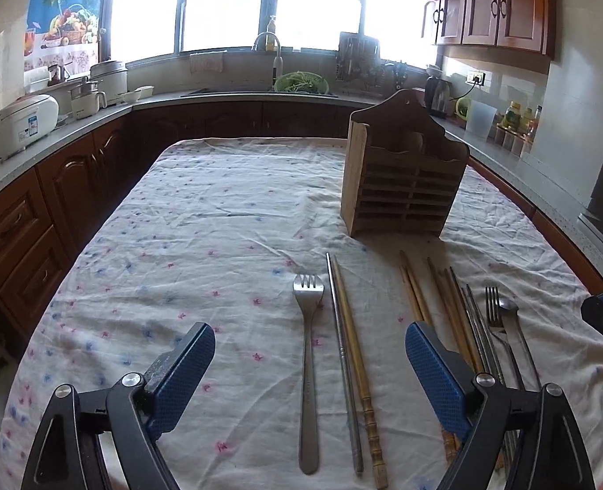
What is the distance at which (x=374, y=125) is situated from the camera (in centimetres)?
31.1

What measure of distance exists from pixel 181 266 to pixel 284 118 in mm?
1134

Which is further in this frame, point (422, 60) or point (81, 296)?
point (422, 60)

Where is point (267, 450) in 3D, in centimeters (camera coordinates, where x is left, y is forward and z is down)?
(2.3, 13.7, 13.1)

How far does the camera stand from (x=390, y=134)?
0.317 metres

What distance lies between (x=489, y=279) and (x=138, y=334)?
391mm

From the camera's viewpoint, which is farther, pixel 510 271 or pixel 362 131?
pixel 510 271

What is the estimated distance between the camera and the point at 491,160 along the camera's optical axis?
0.621m

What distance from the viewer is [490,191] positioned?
52.4 centimetres

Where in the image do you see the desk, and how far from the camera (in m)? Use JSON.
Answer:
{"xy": [215, 207], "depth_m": 0.367}

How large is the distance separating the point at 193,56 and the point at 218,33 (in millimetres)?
309

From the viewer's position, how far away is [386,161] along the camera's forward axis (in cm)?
28.1

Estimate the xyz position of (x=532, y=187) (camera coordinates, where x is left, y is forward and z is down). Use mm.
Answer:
(-585, 495, -152)

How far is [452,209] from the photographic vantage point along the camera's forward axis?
431mm

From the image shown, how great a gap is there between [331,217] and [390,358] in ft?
0.709

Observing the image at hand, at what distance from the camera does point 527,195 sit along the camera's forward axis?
19.33 inches

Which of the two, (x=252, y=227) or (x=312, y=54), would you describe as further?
(x=312, y=54)

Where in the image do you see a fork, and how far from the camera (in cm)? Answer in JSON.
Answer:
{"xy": [308, 358], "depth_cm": 19.9}

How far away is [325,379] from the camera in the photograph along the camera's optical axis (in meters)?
0.185
